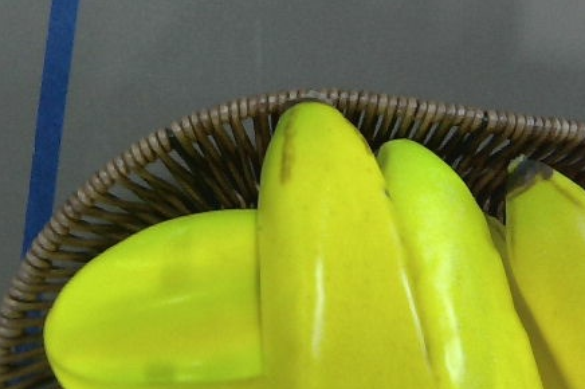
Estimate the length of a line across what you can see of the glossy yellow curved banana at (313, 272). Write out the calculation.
Physical size ≈ 3.8 cm
Edges: (260, 276), (406, 267)
Apparent size = sqrt((406 - 260)^2 + (276 - 267)^2) = 146 px
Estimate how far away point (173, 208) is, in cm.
22.8
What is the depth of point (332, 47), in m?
0.243
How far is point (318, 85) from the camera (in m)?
0.244
